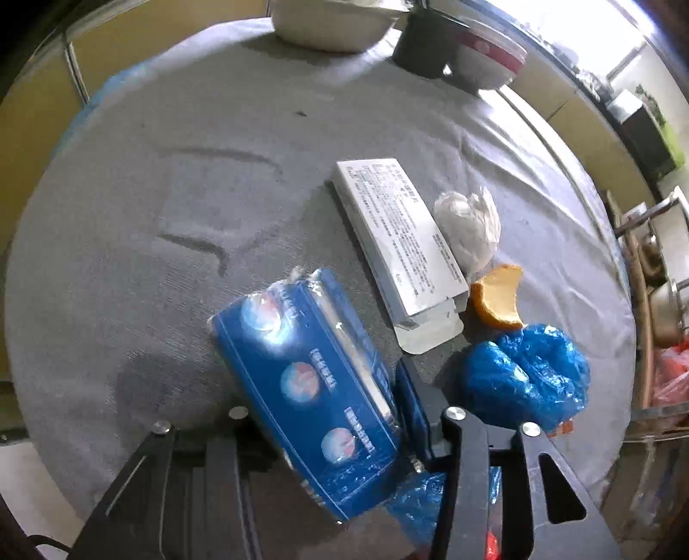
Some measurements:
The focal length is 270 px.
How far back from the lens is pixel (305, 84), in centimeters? about 17.6 centimeters
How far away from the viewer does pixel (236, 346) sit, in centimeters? about 7.2 centimeters
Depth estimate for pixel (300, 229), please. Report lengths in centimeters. about 13.8 centimeters
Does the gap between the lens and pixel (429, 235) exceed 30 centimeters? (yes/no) no
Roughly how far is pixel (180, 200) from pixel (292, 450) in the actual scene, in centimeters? about 14.1 centimeters
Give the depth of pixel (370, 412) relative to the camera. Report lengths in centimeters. about 8.1 centimeters
